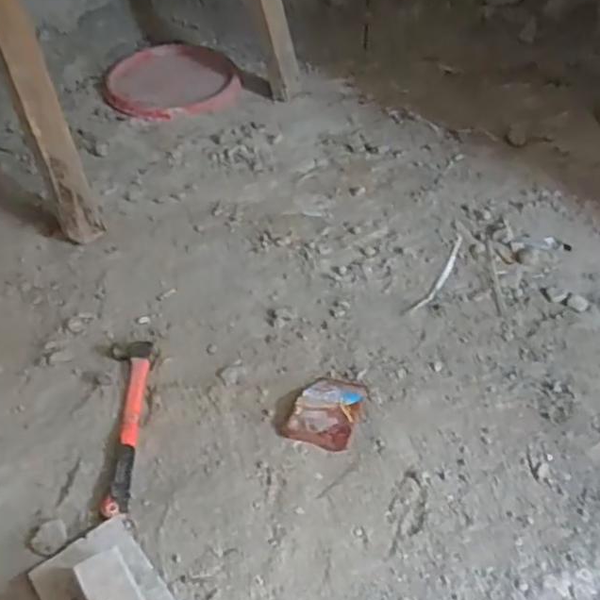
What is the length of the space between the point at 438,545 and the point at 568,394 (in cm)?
26.6

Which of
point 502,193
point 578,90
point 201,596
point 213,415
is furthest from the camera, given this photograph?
point 578,90

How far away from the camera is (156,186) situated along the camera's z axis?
115.4 cm

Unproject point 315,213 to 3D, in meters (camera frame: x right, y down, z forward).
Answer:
(0.026, -0.145, 1.090)

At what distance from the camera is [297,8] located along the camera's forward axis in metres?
1.454

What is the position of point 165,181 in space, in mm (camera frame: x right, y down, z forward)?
(-242, -213, 1161)

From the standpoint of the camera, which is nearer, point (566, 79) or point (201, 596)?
point (201, 596)

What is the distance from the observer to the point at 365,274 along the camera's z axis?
96.3 cm

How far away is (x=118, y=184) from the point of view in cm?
116.6

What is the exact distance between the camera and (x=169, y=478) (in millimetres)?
703

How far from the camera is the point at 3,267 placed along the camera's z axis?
101.5 cm

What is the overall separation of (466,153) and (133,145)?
2.100 ft

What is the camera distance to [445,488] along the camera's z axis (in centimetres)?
69.5

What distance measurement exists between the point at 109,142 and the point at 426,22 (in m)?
0.714

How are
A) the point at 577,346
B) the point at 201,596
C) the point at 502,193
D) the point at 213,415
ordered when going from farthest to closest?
the point at 502,193 > the point at 577,346 > the point at 213,415 > the point at 201,596

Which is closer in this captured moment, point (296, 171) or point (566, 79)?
point (296, 171)

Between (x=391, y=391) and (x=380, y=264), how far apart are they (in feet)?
0.817

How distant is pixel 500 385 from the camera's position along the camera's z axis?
800 mm

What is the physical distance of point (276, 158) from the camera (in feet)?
4.002

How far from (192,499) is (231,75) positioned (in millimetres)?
1044

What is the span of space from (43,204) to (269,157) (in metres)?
0.417

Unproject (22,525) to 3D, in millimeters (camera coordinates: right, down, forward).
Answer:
(-290, 235, 664)

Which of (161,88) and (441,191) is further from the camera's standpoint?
(161,88)
